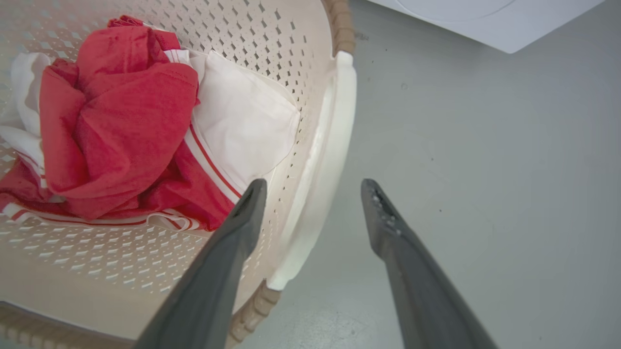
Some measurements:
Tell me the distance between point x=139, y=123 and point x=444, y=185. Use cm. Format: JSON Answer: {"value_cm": 31.8}
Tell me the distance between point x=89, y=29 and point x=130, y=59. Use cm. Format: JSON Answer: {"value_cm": 9.0}
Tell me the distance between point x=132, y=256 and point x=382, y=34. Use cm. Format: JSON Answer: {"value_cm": 34.6}
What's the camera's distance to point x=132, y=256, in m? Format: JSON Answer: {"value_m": 0.190}
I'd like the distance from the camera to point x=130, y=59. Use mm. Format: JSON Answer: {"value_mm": 213}
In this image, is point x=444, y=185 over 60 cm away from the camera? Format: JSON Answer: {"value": false}
